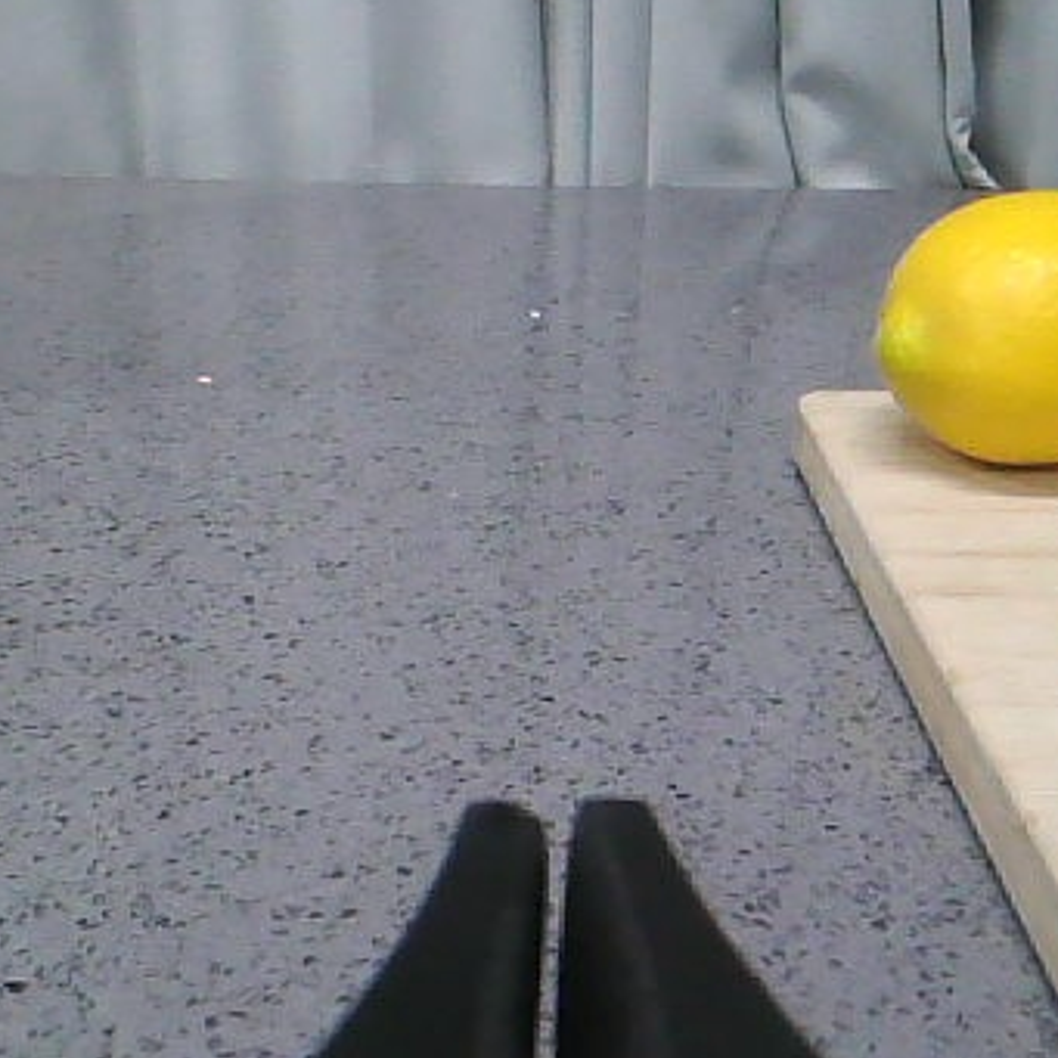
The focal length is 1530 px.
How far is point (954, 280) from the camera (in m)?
0.346
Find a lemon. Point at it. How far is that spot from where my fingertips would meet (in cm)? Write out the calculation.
Where the fingertips would meet: pixel (555, 909), depth: about 11.6 cm
Lemon: pixel (1050, 321), depth: about 33.5 cm
Forward = object depth - fingertip depth = 33.5 - 11.6 = 21.9 cm
Right of the fingertips: about 10.7 cm
Down from the fingertips: about -6.6 cm
Straight-line distance = sqrt(forward^2 + right^2 + down^2) = sqrt(21.9^2 + 10.7^2 + (-6.6)^2) = 25.3 cm
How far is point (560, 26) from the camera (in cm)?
70.5
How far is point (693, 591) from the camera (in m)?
0.346
